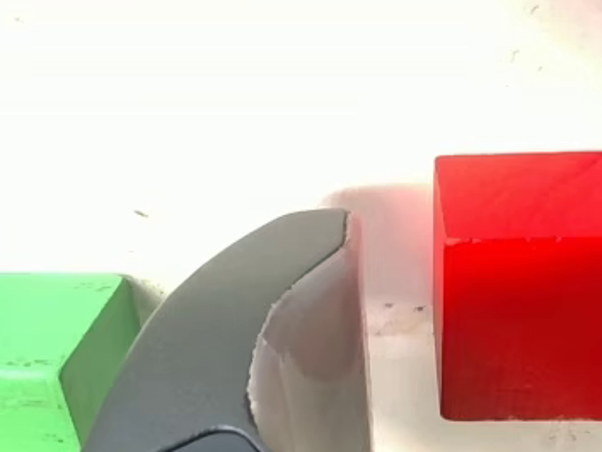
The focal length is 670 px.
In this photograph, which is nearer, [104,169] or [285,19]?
[285,19]

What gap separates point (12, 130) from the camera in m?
0.16

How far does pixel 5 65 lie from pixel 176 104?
0.121 ft

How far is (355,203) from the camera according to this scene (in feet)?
0.50

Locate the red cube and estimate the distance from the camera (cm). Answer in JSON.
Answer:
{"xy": [553, 287], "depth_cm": 10.9}

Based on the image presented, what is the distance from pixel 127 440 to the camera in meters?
0.07

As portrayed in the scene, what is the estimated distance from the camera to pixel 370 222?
0.505 feet

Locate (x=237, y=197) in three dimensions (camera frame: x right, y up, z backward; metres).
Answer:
(-0.014, 0.006, -0.155)

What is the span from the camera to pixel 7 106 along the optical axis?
0.503ft

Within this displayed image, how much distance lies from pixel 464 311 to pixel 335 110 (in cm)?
5.4

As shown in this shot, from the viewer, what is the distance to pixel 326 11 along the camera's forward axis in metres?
0.14

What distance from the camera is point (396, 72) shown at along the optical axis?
138 mm

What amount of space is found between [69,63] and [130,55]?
1.4 cm

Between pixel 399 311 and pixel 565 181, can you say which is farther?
pixel 399 311

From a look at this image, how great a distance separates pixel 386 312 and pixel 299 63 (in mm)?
64

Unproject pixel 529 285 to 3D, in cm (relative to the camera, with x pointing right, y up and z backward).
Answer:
(3.9, -1.0, -11.0)

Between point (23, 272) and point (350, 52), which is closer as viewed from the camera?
point (350, 52)

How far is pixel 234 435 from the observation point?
0.07 meters
